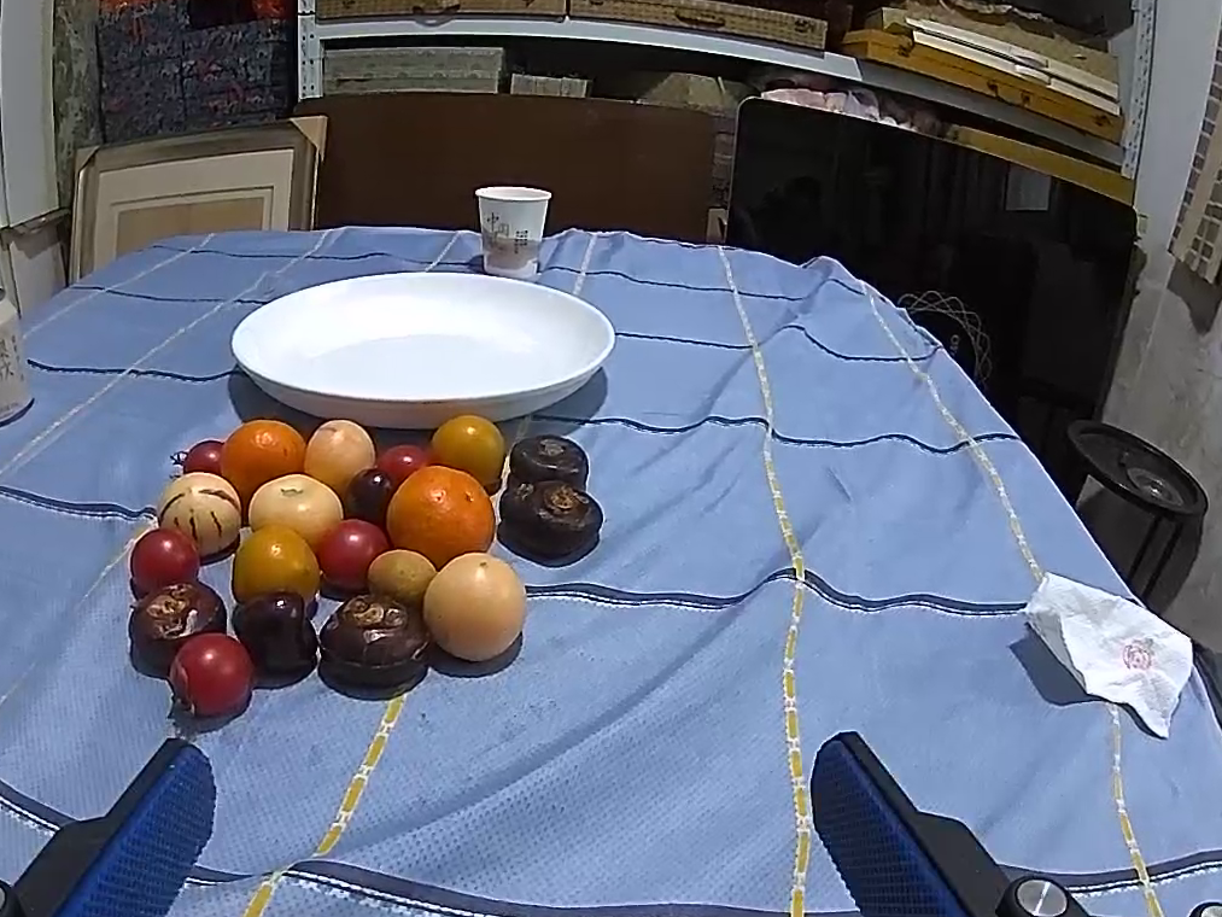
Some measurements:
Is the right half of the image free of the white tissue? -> no
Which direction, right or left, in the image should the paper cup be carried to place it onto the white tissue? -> right
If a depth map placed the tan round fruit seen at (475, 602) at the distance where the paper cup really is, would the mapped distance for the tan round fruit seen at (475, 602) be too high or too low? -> too high
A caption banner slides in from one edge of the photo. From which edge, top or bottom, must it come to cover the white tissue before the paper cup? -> bottom
